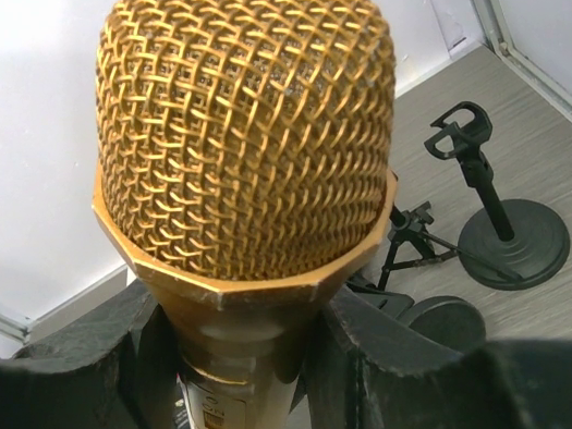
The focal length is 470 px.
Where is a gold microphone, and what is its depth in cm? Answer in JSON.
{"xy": [245, 187], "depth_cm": 6.8}
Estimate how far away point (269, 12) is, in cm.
6.7
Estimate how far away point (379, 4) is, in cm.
72.5
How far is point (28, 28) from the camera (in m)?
0.690
